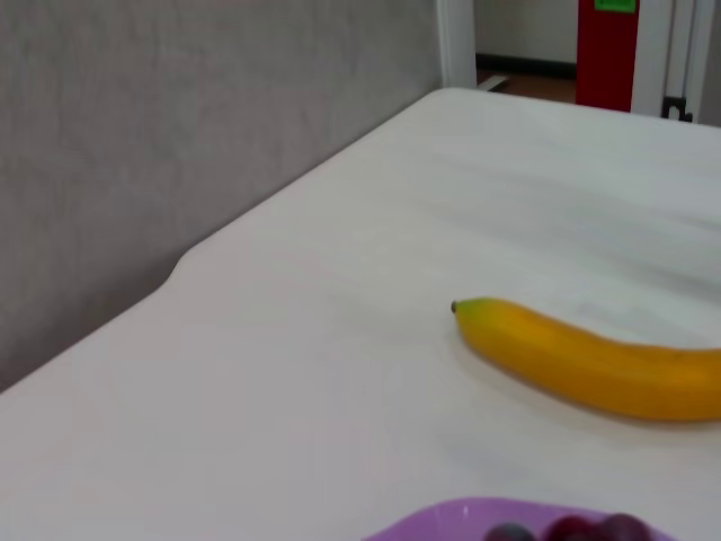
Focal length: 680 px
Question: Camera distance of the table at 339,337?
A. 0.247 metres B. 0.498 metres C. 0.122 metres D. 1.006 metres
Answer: B

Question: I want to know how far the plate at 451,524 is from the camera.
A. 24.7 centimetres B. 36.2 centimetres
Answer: B

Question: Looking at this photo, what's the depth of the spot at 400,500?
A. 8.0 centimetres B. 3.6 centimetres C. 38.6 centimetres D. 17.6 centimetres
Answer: C

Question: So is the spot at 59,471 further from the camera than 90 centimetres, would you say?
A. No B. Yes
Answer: A

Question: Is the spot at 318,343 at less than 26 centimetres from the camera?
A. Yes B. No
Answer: B

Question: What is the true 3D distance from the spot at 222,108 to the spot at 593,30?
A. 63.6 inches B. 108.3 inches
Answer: A

